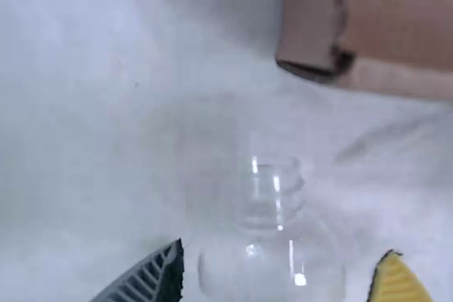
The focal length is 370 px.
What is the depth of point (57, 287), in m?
0.136
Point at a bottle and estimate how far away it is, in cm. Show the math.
Pixel: (271, 272)
Edge pixels: (198, 272), (343, 272)
Size in pixels = 343 - 198 = 145 px
Real size ≈ 5.3 cm
Distance = focal length · real size / size in pixels = 370 · 5.3 / 145 = 13.5 cm
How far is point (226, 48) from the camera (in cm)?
10.6
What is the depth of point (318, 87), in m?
0.111
